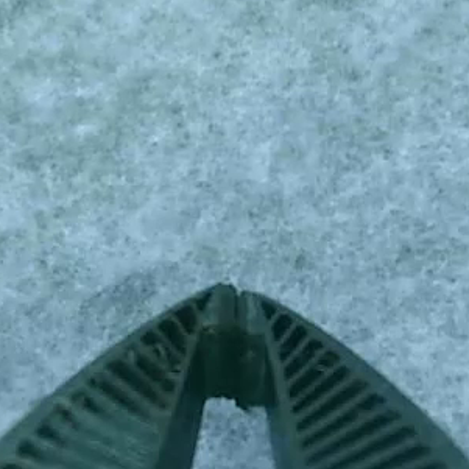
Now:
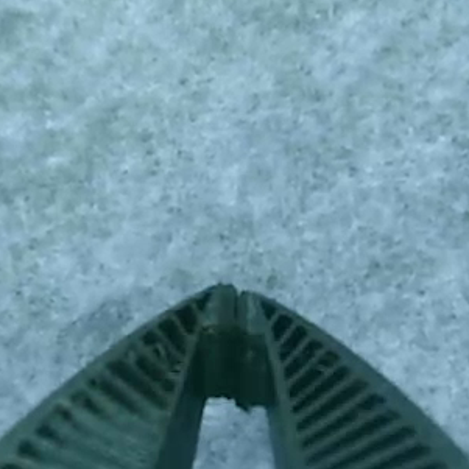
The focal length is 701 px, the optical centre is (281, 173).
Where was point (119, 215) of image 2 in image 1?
[146, 187]
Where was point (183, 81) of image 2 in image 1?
[216, 54]
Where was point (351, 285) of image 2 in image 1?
[381, 269]
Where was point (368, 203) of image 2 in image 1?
[402, 186]
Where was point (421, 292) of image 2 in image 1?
[452, 279]
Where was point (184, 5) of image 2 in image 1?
out of view
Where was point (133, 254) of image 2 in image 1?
[160, 228]
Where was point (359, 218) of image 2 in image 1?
[391, 202]
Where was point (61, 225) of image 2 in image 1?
[87, 194]
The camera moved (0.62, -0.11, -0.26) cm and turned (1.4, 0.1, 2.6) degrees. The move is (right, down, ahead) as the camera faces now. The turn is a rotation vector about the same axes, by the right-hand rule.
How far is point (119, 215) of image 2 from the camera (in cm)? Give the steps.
Same point in image 1: (146, 187)
Lens distortion: small
Without the rotation = (146, 187) rotated by (-1.4, -0.1, -2.6) degrees = (146, 210)
Parallax in x = 146 - 119 = 27 px
Pixels from centre = 146 - 281 = -135 px
Depth = (focal length * move right - pixels from centre * move ahead) / parallax = (701 * 0.62 - (-135) * (-0.26)) / 27 = (434.62 - 35.1) / 27 = 399.52 / 27 = 14.8 cm
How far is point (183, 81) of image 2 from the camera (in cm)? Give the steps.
Same point in image 1: (216, 54)
Lens distortion: small
Without the rotation = (216, 54) rotated by (-1.4, -0.1, -2.6) degrees = (210, 75)
Parallax in x = 210 - 183 = 27 px
Pixels from centre = 210 - 281 = -71 px
Depth = (focal length * move right - pixels from centre * move ahead) / parallax = (701 * 0.62 - (-71) * (-0.26)) / 27 = (434.62 - 18.46) / 27 = 416.16 / 27 = 15.4 cm
